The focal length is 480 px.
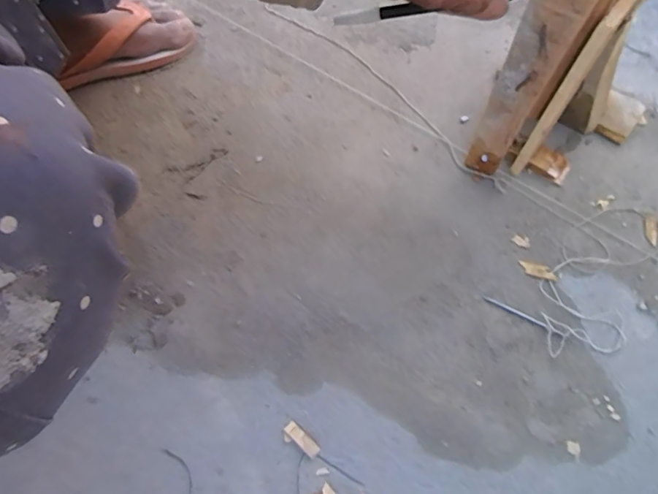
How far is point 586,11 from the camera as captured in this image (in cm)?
32.3

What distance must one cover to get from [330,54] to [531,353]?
40.9 cm

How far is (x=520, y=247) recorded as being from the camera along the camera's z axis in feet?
1.535

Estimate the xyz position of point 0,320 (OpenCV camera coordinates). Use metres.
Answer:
(-0.076, 0.017, 0.110)

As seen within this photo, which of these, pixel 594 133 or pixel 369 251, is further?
pixel 594 133

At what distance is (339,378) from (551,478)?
183 millimetres

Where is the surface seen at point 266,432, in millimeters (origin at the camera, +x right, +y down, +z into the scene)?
(-50, 151, 388)

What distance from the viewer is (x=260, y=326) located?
42.6 centimetres

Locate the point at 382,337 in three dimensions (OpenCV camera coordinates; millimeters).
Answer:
(47, 80, 423)

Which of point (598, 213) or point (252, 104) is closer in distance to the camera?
point (598, 213)

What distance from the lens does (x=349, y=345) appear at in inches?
16.51

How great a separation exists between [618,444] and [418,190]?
282mm

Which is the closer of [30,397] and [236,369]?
[30,397]

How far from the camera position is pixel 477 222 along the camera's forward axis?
18.80 inches

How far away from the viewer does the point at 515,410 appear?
1.304 feet

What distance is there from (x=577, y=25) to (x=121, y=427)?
1.502 feet

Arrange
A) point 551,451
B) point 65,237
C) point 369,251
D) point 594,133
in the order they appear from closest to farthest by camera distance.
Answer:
point 65,237, point 551,451, point 369,251, point 594,133

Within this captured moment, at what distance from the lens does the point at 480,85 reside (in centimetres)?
57.0

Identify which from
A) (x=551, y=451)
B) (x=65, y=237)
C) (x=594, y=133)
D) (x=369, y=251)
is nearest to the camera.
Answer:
(x=65, y=237)

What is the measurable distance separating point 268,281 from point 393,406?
0.157 metres

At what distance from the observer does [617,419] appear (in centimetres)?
39.8

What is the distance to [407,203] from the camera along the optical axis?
485 mm

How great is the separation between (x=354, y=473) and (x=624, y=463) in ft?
0.712
